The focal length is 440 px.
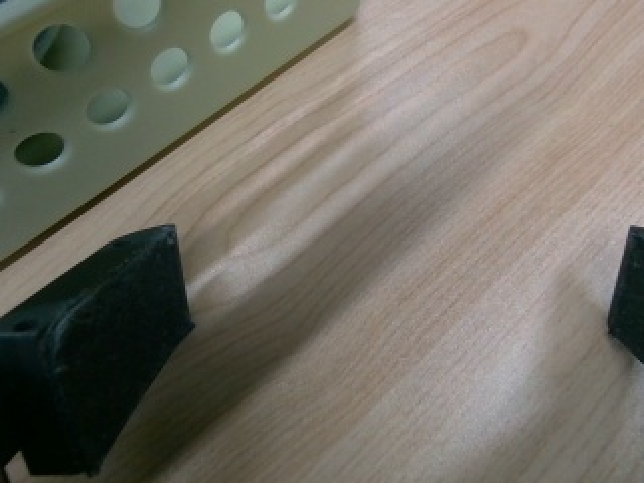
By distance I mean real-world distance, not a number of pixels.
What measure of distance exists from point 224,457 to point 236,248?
0.04 metres

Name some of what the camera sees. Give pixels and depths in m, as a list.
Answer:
- basket wall (87, 121): 0.091 m

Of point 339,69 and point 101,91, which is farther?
point 339,69

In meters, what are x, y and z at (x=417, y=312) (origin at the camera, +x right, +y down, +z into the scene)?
(0.021, 0.016, 0.095)

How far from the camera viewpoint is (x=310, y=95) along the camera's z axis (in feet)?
0.39

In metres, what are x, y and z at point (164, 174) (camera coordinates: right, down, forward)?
(-0.039, -0.017, 0.114)

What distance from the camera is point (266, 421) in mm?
90

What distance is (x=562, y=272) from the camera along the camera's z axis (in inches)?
3.76

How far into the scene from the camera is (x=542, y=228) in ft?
0.33

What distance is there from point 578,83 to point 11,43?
0.13 metres

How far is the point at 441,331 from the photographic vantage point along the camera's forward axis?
0.09 metres

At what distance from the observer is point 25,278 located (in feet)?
0.35

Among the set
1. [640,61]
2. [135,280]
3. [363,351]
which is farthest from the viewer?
[640,61]

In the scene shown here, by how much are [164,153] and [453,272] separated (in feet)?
0.26

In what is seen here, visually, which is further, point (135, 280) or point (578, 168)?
point (578, 168)

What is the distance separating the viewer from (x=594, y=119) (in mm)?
110

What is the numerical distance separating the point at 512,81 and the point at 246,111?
74mm

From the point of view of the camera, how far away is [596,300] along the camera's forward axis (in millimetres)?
93
